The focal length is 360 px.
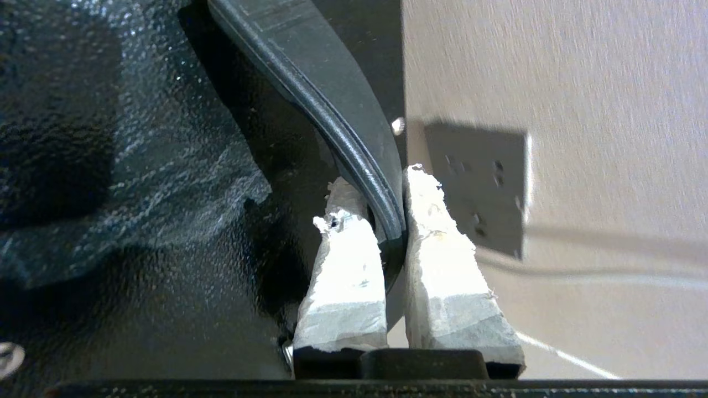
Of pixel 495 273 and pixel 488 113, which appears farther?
pixel 495 273

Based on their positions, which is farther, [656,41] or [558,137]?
[558,137]

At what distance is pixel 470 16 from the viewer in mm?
235

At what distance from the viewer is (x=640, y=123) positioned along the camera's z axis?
0.762ft

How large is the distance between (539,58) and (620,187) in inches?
4.87

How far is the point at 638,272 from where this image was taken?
1.063 feet

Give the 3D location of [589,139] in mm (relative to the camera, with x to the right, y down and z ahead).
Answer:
(170, -46, 257)

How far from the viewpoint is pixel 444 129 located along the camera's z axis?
314 millimetres

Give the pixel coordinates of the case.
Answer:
(138, 166)

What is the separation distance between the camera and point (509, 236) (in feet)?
1.24

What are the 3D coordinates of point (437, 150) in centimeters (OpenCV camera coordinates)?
(7.7, -4.8, 33.7)

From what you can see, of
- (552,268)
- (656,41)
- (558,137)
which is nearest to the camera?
(656,41)

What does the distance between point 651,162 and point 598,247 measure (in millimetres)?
108

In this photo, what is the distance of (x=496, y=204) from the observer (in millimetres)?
351

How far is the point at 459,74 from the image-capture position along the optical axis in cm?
27.0

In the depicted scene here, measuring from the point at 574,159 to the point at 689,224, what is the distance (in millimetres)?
96

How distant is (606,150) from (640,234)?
3.66 inches

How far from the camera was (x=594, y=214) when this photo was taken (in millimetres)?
304
